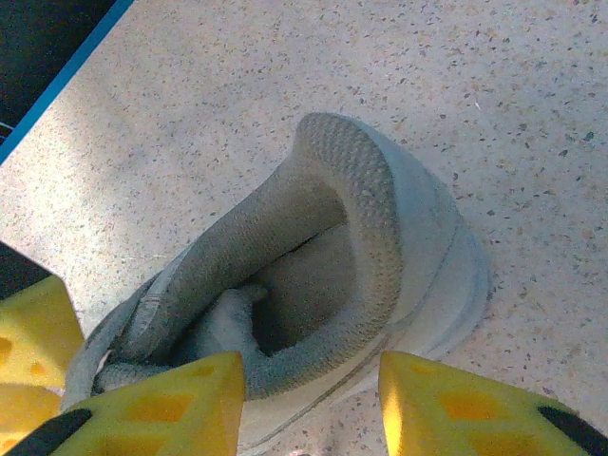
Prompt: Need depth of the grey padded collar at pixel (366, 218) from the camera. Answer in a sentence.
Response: The grey padded collar at pixel (366, 218) sits about 79 mm away.

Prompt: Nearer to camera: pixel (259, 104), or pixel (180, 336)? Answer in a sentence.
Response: Pixel (180, 336) is closest.

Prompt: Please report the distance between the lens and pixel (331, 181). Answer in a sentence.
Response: The depth is 87 mm.

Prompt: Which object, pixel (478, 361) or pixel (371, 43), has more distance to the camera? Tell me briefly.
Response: Probably pixel (371, 43).

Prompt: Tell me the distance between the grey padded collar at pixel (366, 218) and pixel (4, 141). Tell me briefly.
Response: Estimated: 610 mm.

